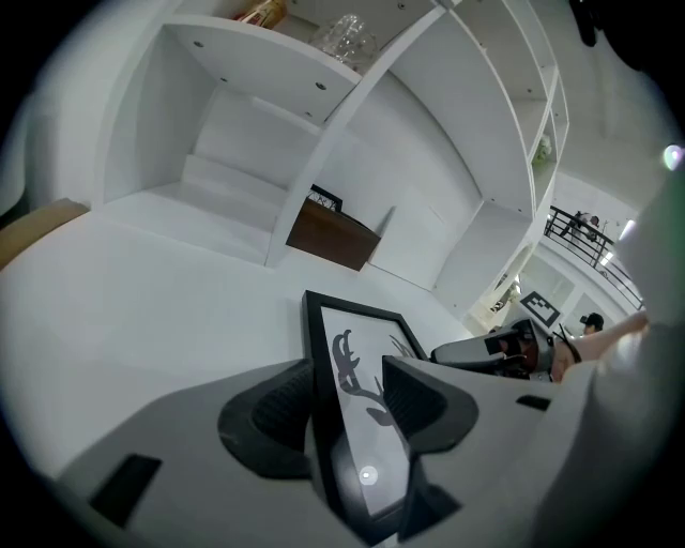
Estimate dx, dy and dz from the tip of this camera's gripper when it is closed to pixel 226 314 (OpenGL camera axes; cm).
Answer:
(-11.1, 2.1, -1.1)

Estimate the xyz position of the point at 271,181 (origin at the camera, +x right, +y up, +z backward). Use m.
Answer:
(-0.174, 0.227, -0.333)

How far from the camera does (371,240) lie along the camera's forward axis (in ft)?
1.135

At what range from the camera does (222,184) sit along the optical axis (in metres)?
0.285

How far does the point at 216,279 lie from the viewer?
0.141 m

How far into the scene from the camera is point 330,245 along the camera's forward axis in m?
0.323

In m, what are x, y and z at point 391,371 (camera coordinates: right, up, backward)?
(0.027, -0.055, -0.084)

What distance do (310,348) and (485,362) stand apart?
178mm

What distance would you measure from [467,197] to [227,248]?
79.9 cm

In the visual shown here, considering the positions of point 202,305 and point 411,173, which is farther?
point 411,173

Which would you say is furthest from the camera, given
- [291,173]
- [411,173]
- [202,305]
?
[411,173]

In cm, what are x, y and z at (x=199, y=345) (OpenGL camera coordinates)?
(-10.4, -4.9, -8.8)

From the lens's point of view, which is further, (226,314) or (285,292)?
(285,292)

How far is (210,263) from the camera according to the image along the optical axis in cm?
15.0

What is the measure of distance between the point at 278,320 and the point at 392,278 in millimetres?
425

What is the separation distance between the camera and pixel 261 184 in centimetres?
32.3

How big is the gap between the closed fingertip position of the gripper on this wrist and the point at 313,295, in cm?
9.6

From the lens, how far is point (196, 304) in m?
0.108

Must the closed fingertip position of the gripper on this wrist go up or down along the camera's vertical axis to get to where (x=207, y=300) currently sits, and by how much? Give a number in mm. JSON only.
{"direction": "up", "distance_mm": 32}

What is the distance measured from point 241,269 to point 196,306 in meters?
0.076

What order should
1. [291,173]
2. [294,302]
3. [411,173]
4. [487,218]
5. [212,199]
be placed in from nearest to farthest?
[294,302] < [212,199] < [291,173] < [411,173] < [487,218]

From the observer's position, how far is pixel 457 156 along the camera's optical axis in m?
0.423

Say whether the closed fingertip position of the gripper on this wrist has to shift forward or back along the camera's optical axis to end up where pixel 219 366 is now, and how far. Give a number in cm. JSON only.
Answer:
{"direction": "back", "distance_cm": 2.3}

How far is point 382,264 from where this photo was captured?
53.3 centimetres

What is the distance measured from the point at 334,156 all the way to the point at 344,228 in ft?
0.680

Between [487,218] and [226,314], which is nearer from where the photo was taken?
[226,314]

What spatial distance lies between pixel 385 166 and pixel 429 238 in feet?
1.064
